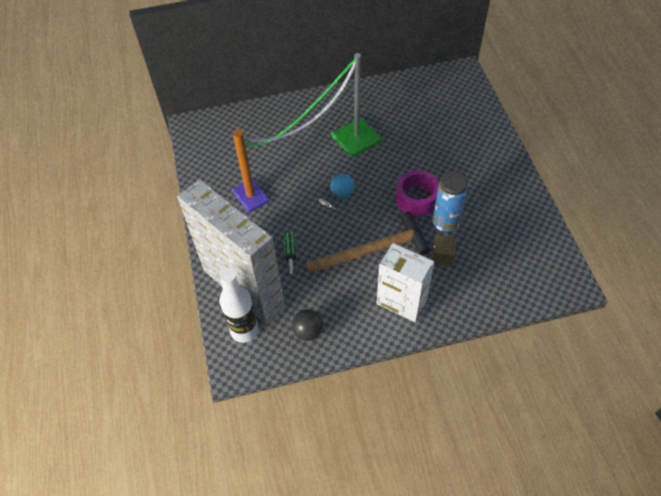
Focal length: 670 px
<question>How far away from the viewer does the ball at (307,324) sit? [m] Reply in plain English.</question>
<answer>The ball at (307,324) sits 1.37m from the camera.</answer>
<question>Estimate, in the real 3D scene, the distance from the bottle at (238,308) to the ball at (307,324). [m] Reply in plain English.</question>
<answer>A straight line from the bottle at (238,308) to the ball at (307,324) would be 0.15m long.</answer>
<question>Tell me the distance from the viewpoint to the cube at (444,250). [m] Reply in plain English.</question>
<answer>The estimated depth of the cube at (444,250) from the camera is 1.47m.</answer>
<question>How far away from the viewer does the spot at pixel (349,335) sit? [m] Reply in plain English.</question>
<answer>The range from the camera to the spot at pixel (349,335) is 1.42m.</answer>
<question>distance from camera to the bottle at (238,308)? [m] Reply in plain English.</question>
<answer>The camera's distance to the bottle at (238,308) comes out to 1.30m.</answer>
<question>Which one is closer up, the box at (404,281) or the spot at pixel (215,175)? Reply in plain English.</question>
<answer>Between the box at (404,281) and the spot at pixel (215,175), the one more in the foreground is the box at (404,281).</answer>
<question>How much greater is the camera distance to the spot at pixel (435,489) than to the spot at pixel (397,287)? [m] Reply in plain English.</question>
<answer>The depth of the spot at pixel (435,489) exceeds that of the spot at pixel (397,287) by 0.78m.</answer>
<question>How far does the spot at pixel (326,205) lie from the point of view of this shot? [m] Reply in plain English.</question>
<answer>From the viewpoint of this photo, the spot at pixel (326,205) is 1.60m away.</answer>
